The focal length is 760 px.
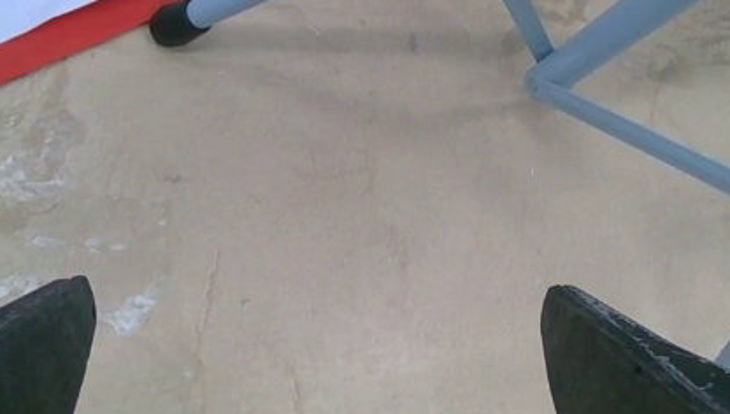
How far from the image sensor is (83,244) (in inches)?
12.30

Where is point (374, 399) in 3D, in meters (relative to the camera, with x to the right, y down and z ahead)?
(0.004, 0.085, 0.339)

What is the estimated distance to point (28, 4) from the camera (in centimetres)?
32.3

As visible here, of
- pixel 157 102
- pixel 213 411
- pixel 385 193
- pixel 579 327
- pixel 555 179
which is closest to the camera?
pixel 579 327

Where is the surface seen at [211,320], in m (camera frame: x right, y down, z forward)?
(-0.065, 0.048, 0.323)

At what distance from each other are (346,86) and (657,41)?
8.05 inches

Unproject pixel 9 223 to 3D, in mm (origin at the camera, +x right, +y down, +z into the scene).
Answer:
(-144, 7, 304)

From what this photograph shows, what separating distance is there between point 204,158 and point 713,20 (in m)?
0.334

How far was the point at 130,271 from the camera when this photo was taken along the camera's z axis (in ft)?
1.037

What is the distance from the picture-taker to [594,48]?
1.080 ft

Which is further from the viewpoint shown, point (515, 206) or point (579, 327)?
point (515, 206)

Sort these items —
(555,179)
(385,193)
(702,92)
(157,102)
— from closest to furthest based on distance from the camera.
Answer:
(157,102) < (385,193) < (555,179) < (702,92)

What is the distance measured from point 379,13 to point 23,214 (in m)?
0.198

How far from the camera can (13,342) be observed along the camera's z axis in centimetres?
11.2

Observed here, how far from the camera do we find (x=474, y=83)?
1.307ft

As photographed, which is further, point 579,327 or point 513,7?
point 513,7

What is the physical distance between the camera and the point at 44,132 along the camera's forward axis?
317 millimetres

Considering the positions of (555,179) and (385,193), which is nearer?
(385,193)

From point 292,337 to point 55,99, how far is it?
0.145m

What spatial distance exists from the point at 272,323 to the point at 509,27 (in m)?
0.210

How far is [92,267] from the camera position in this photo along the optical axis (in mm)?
311

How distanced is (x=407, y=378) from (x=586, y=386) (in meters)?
0.231

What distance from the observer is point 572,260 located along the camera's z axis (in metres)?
0.392
